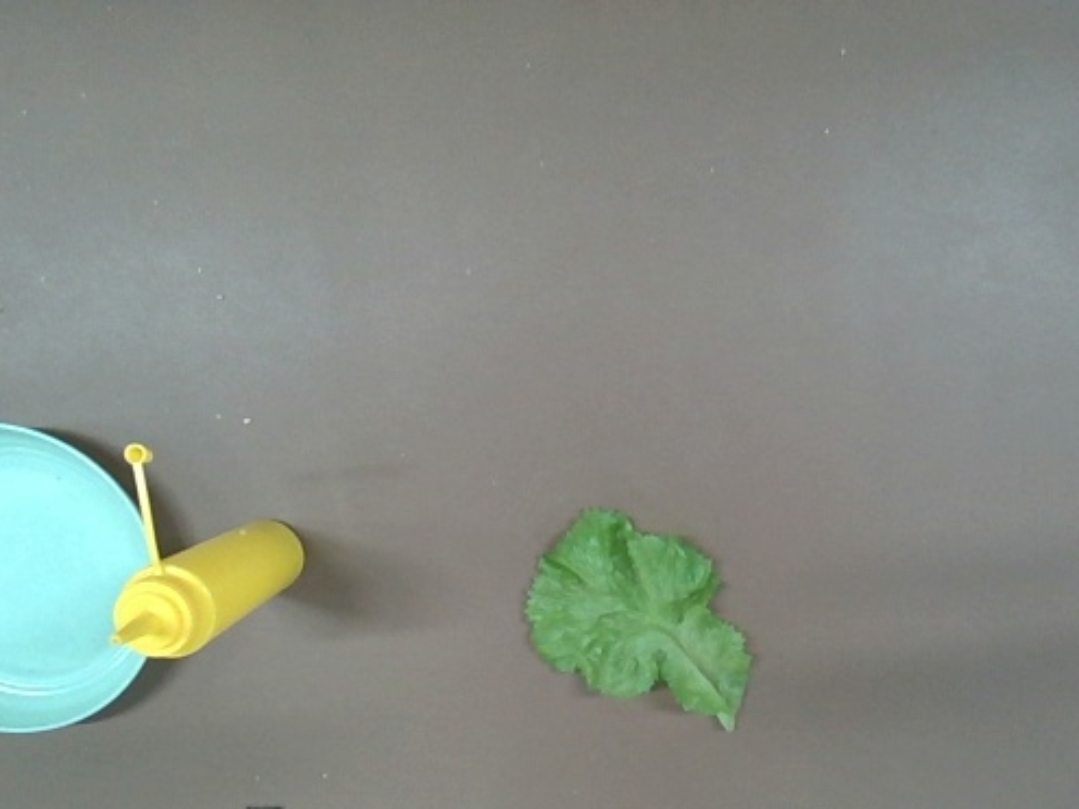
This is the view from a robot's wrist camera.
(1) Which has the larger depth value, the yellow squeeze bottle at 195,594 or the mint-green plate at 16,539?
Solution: The mint-green plate.
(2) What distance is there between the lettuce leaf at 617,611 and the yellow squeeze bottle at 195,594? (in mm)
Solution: 249mm.
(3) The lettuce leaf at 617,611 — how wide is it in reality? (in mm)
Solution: 143mm.
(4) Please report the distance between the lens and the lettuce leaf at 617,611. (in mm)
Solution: 541mm.
